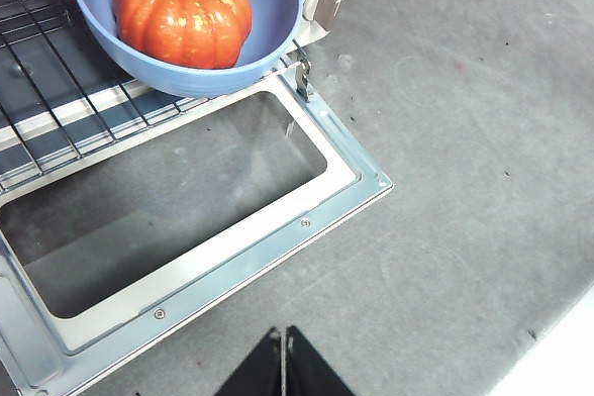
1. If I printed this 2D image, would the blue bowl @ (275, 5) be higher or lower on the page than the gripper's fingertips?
Higher
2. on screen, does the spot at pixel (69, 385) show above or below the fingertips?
Below
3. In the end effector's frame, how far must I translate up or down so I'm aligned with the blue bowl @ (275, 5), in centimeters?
11 cm up
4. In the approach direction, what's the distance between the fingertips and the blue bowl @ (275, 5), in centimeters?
About 26 cm
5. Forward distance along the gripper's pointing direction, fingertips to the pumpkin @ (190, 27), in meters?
About 0.20 m
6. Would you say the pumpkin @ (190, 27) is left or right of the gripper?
Left
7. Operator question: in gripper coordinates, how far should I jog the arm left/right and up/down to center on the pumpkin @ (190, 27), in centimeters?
6 cm left, 9 cm up
